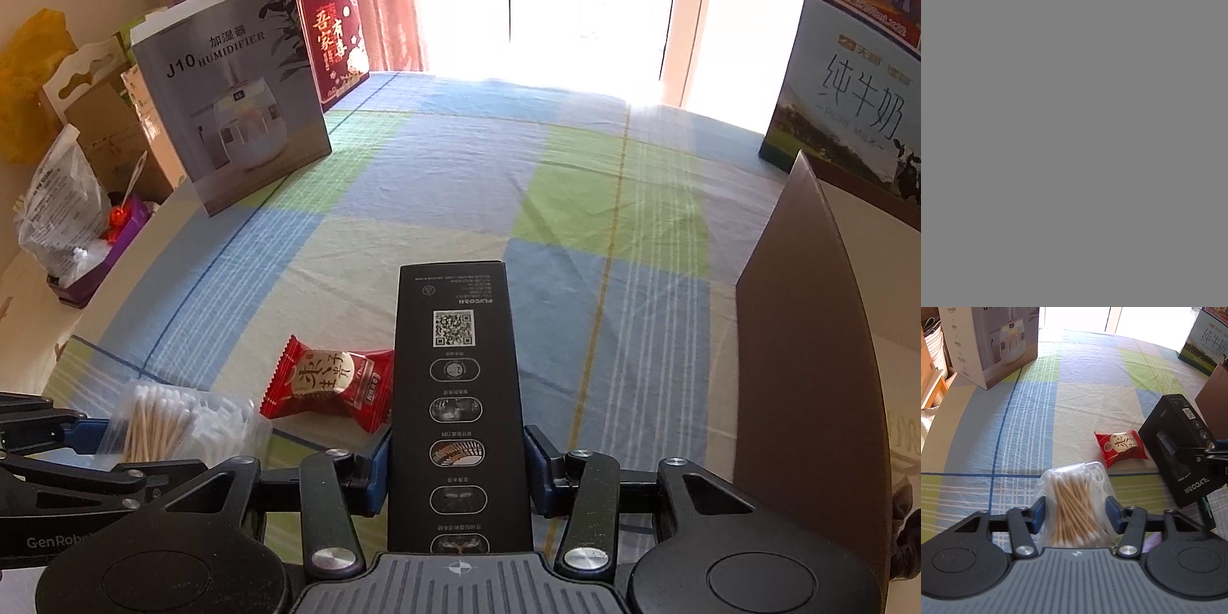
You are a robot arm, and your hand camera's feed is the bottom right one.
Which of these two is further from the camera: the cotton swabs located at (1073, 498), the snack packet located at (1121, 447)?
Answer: The snack packet
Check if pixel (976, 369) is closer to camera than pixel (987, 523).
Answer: No
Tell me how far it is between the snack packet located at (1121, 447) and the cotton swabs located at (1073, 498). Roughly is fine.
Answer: 10 centimetres
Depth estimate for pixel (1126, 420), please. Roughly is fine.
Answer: 26 centimetres
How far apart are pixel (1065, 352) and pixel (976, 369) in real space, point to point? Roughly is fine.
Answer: 20 centimetres
